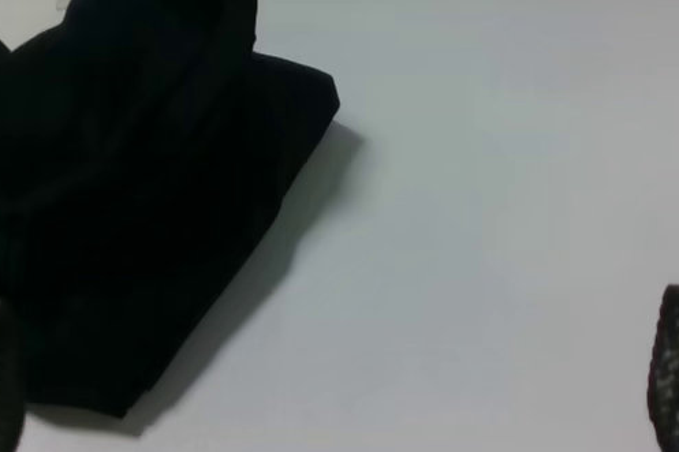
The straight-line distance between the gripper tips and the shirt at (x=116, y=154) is 23.9 cm.
